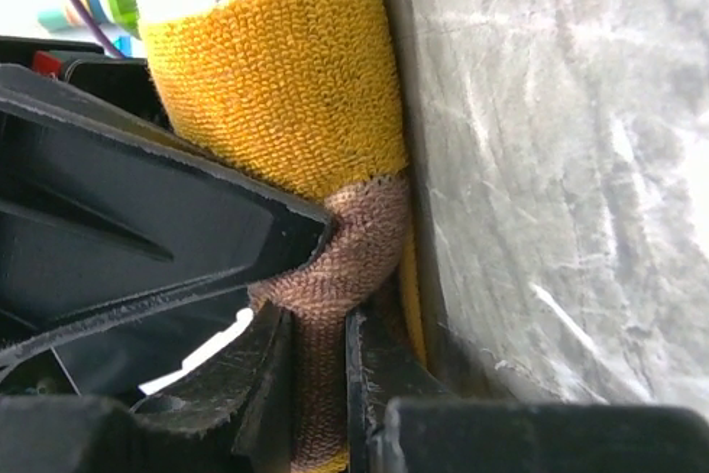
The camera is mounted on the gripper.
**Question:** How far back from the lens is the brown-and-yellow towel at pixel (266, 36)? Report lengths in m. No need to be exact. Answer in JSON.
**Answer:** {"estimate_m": 0.10}

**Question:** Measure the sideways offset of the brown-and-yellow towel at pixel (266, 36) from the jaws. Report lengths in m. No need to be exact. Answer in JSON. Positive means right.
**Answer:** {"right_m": -0.01}

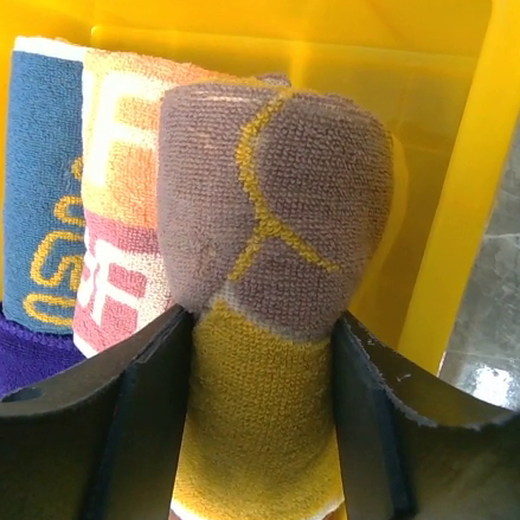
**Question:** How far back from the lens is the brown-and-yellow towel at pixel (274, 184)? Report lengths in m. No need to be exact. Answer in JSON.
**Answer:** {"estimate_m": 0.10}

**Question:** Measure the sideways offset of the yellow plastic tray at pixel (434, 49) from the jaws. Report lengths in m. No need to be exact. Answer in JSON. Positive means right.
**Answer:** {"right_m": 0.06}

